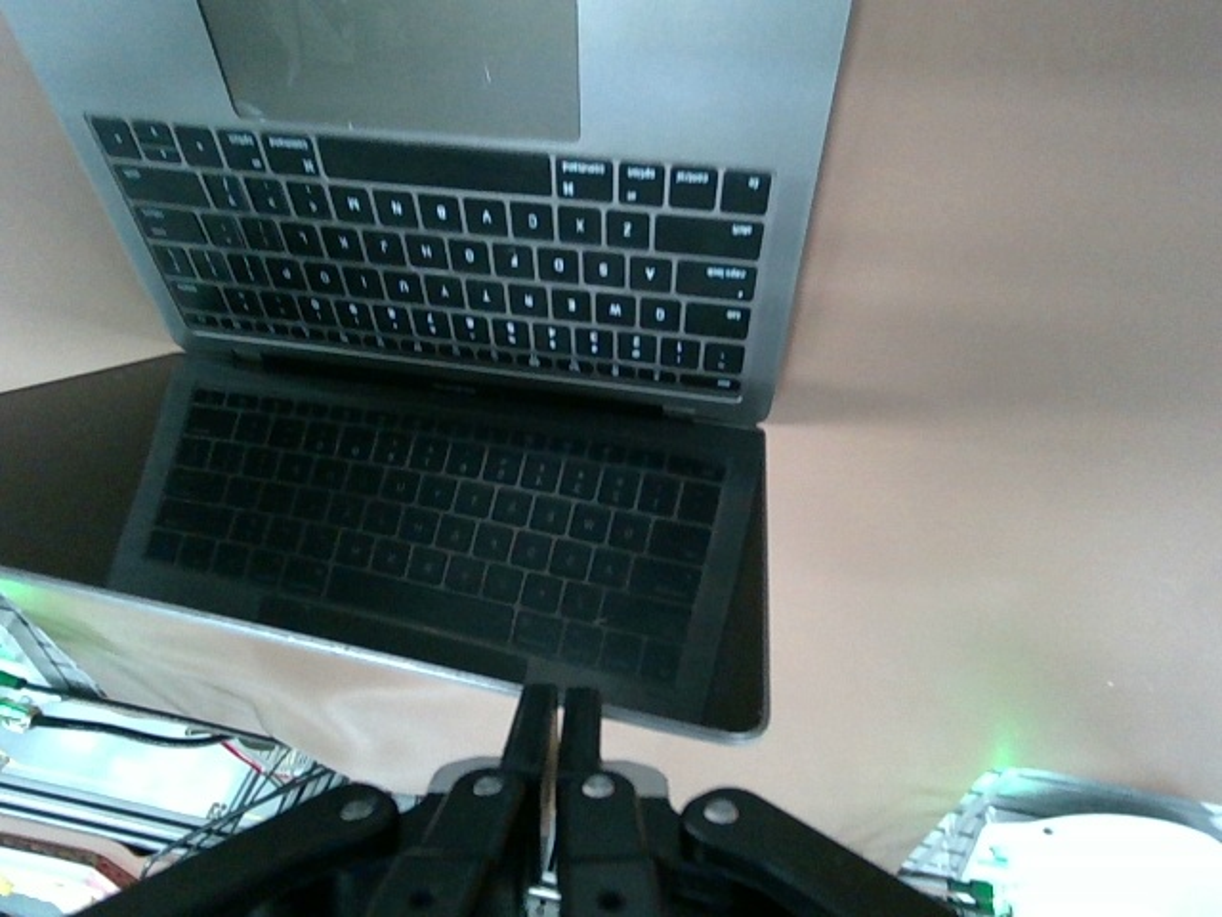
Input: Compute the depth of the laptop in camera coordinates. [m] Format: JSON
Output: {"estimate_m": 0.302}
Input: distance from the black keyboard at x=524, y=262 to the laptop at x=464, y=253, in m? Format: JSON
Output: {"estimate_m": 0.025}
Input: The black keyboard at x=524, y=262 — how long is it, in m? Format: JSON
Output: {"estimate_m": 0.271}
